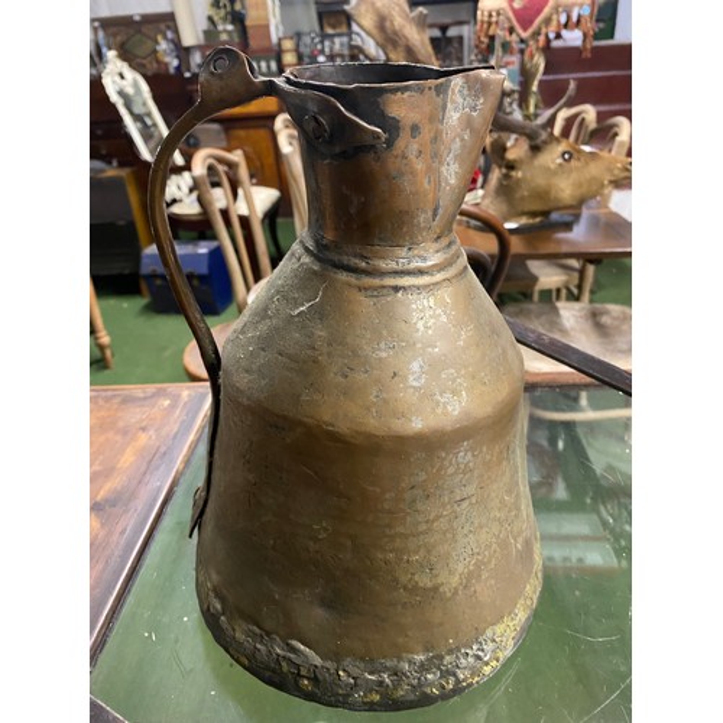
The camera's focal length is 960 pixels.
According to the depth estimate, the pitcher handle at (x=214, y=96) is 55 centimetres from the camera.
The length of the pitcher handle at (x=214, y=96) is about 28 centimetres.
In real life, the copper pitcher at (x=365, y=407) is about 38 centimetres long.
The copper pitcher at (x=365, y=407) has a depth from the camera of 54 centimetres.
